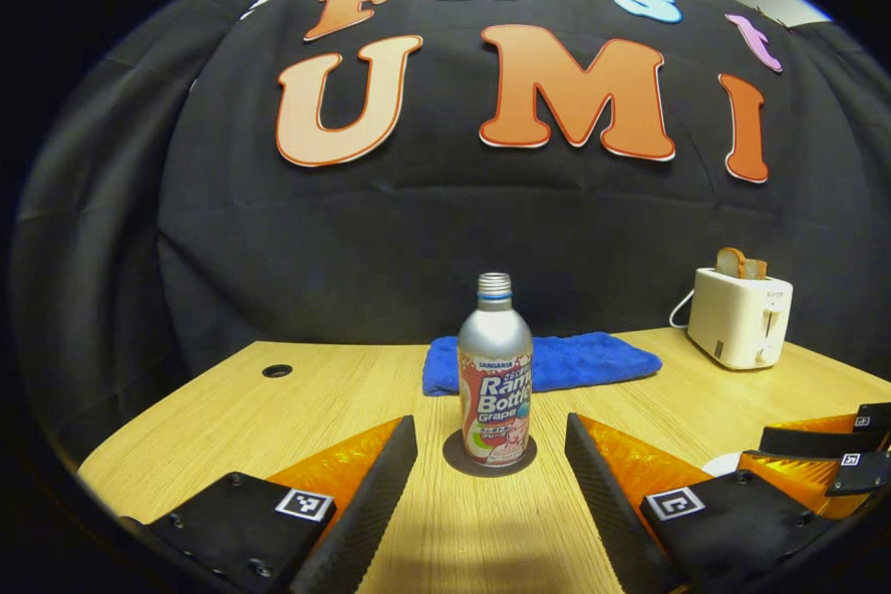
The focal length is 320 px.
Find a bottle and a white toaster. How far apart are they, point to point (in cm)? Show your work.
Bottle: at (495, 338), depth: about 23.7 cm
White toaster: at (739, 308), depth: about 39.8 cm
Offset in the image plane: about 40.9 cm
Depth offset = 39.8 - 23.7 = 16.1 cm
Distance = sqrt(offset in the image plane^2 + depth offset^2) = sqrt(40.9^2 + 16.1^2) = 44.0 cm
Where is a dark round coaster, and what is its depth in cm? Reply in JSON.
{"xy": [455, 449], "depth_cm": 27.9}
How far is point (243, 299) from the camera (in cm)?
52.6
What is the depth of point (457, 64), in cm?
43.4
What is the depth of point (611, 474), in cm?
8.9
